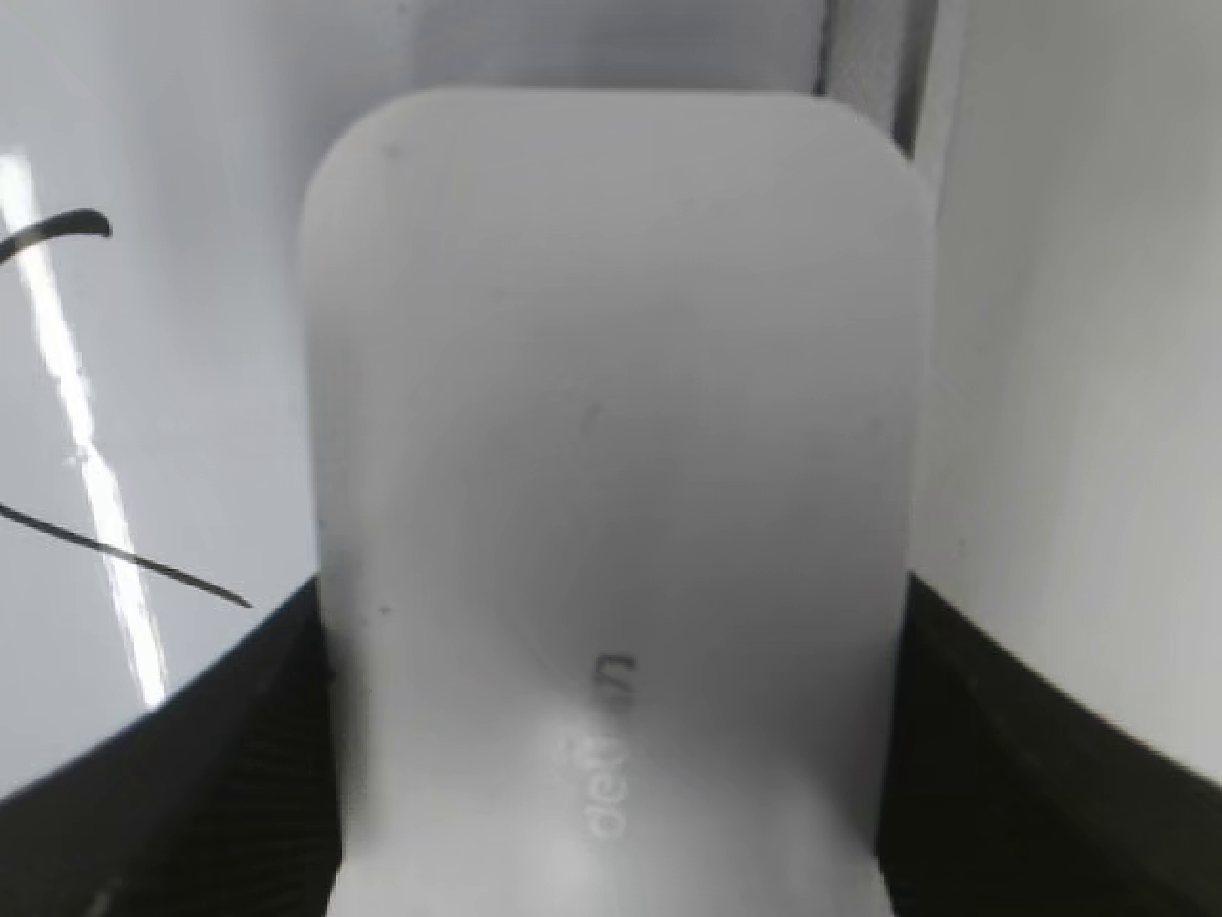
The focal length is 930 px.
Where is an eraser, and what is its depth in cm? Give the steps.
Pixel: (613, 421)
Opposite edges: (317, 502), (907, 502)
Span in the image = 907 - 317 = 590 px
True span ~ 5.9 cm
Depth = focal length * true span / span in the image = 930 * 5.9 / 590 = 9.3 cm
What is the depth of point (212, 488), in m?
0.17
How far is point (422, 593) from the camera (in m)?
0.10
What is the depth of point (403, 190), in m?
0.09
